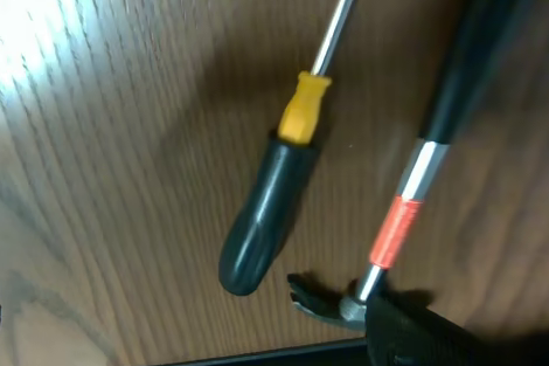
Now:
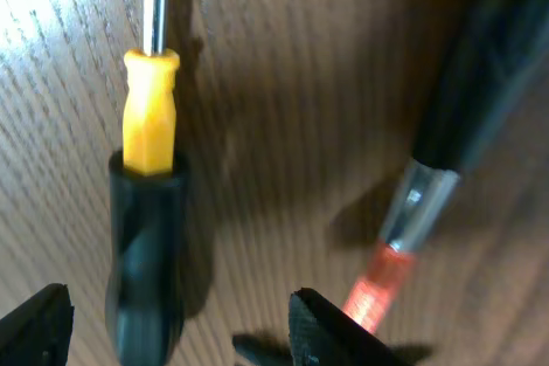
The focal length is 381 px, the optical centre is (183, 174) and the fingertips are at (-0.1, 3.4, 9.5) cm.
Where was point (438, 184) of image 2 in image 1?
[435, 152]
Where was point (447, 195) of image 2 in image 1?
[441, 159]
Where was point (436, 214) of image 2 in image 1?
[434, 173]
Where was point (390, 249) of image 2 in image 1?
[403, 199]
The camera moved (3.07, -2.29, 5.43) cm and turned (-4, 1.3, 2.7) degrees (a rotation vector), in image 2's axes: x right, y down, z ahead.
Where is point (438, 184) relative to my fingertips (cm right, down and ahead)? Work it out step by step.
In image 1: (435, 152)
Lens distortion: small
With the camera's turn undone = (435, 152) rotated by (4, -1.3, -2.7) degrees = (423, 114)
Shift in y = 114 - 184 = -70 px
Pixels from centre = 114 - 174 = -60 px
Depth = (focal length * move down - pixels from centre * move ahead) / shift = (381 * (-2.29) - (-60) * 5.43) / (-70) = (-872.49 - (-325.8)) / (-70) = -546.69 / (-70) = 7.8 cm
Right of the camera = (x - centre x) * depth / focal length = (438 - 183) * 7.8 / 381 = 5.2 cm
Down from the camera = (y - centre y) * depth / focal length = (184 - 174) * 7.8 / 381 = 0.2 cm
From the fingertips = (right, down, depth) - fingertips = (5.2, 0.2, 7.8) - (-0.1, 3.4, 9.5) = (5.3, -3.2, -1.7) cm
Would closing now pinch that exact spot? no
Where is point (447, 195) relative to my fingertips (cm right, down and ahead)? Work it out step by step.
In image 1: (441, 159)
Lens distortion: small
With the camera's turn undone = (441, 159) rotated by (4, -1.3, -2.7) degrees = (429, 121)
Shift in y = 121 - 195 = -74 px
Pixels from centre = 121 - 174 = -53 px
Depth = (focal length * move down - pixels from centre * move ahead) / shift = (381 * (-2.29) - (-53) * 5.43) / (-74) = (-872.49 - (-287.79)) / (-74) = -584.7 / (-74) = 7.9 cm
Right of the camera = (x - centre x) * depth / focal length = (447 - 183) * 7.9 / 381 = 5.5 cm
Down from the camera = (y - centre y) * depth / focal length = (195 - 174) * 7.9 / 381 = 0.4 cm
From the fingertips = (right, down, depth) - fingertips = (5.5, 0.4, 7.9) - (-0.1, 3.4, 9.5) = (5.6, -3.0, -1.6) cm
Would closing now pinch that exact spot? no
